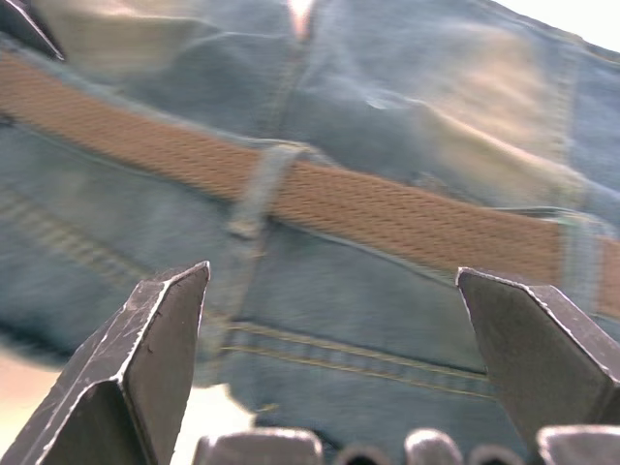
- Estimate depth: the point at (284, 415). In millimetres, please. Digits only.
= 157
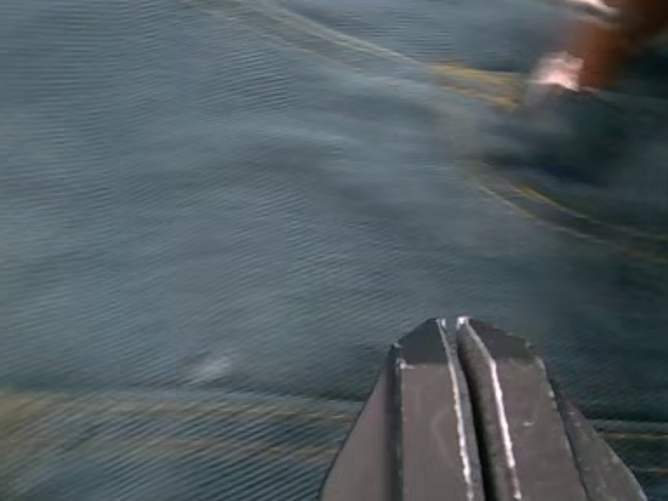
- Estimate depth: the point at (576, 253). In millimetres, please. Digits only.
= 126
